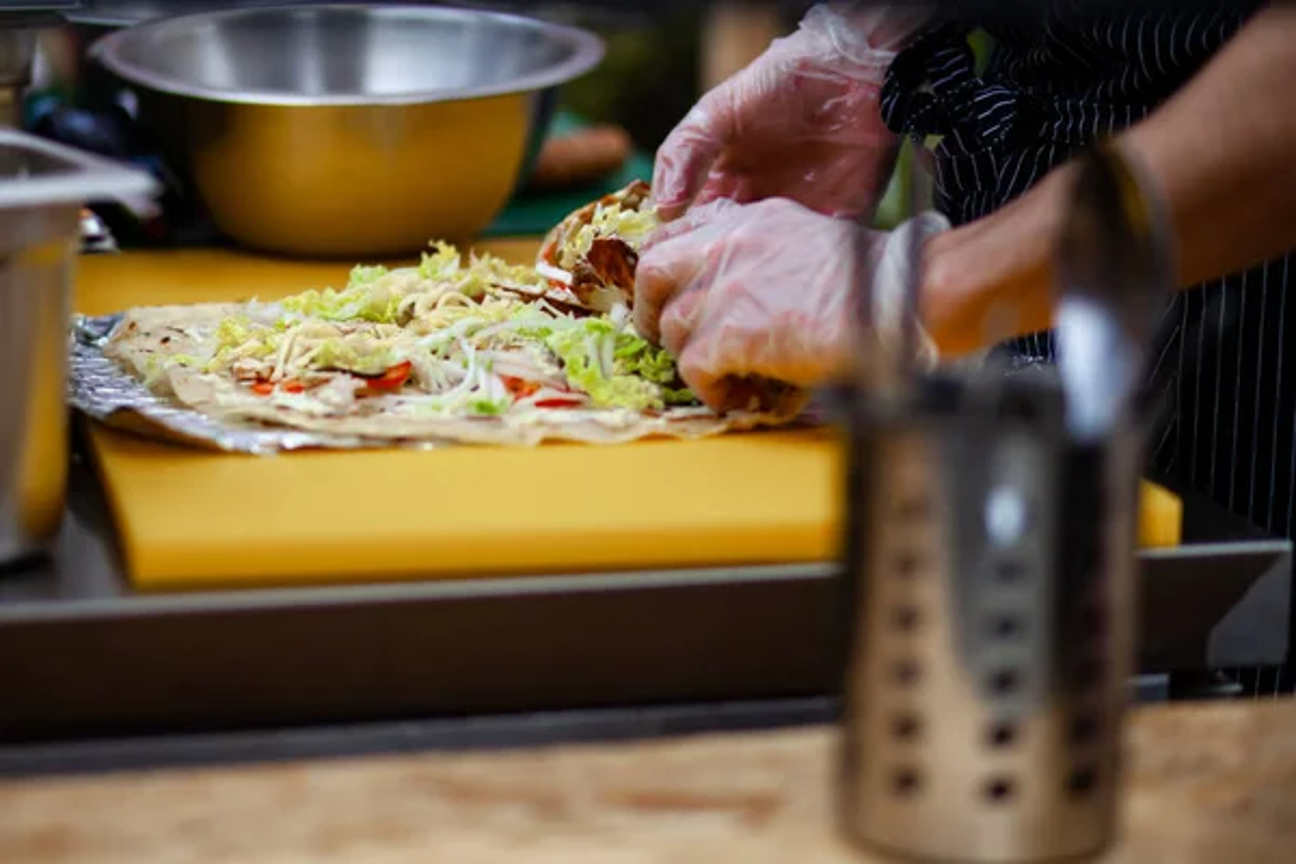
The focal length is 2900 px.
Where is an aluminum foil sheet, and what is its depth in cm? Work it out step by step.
Location: (167, 415)
Endpoints: (72, 372), (439, 446)
Size in pixels = √((439 - 72)² + (446 - 372)²) = 374 px
Real size ≈ 16.9 cm
Distance = focal length × real size / size in pixels = 2900 × 16.9 / 374 = 131.0 cm
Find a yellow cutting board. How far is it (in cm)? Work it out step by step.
Location: (441, 482)
Endpoints: (96, 448), (1176, 534)
Size in pixels = √((1176 - 96)² + (534 - 448)²) = 1083 px
Real size ≈ 44.8 cm
Distance = focal length × real size / size in pixels = 2900 × 44.8 / 1083 = 120.0 cm
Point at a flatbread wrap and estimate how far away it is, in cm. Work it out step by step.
Location: (448, 346)
Endpoints: (111, 353), (804, 398)
Size in pixels = √((804 - 111)² + (398 - 353)²) = 694 px
Real size ≈ 32.9 cm
Distance = focal length × real size / size in pixels = 2900 × 32.9 / 694 = 137.5 cm
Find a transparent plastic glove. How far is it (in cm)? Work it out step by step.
Location: (765, 294)
Endpoints: (636, 316), (947, 227)
Size in pixels = √((947 - 636)² + (316 - 227)²) = 323 px
Real size ≈ 14.5 cm
Distance = focal length × real size / size in pixels = 2900 × 14.5 / 323 = 130.2 cm
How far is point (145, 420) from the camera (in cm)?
127.5
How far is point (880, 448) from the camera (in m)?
0.957
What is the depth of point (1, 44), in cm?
165.7
